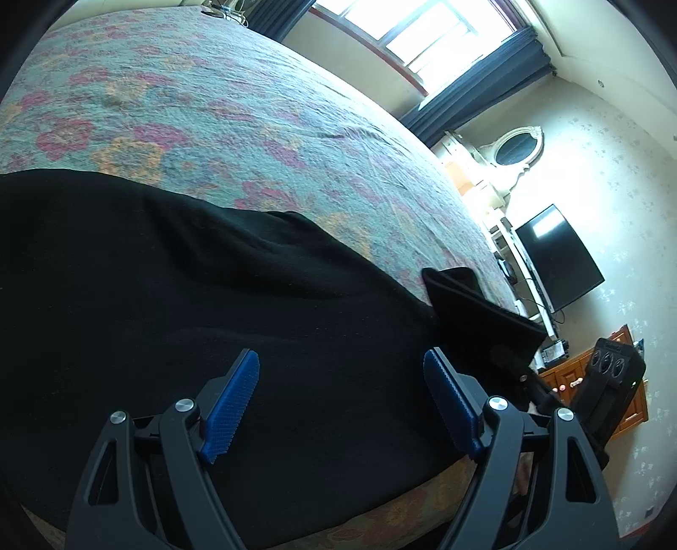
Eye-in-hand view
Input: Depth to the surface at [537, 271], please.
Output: 1.631 metres.
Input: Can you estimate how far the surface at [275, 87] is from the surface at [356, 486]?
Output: 0.664 metres.
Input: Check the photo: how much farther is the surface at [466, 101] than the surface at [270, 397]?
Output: 2.162 metres.
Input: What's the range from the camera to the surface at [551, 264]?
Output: 1.539 metres.
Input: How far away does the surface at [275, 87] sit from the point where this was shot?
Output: 0.437 metres.
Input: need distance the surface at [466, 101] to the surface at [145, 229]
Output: 3.509 metres.
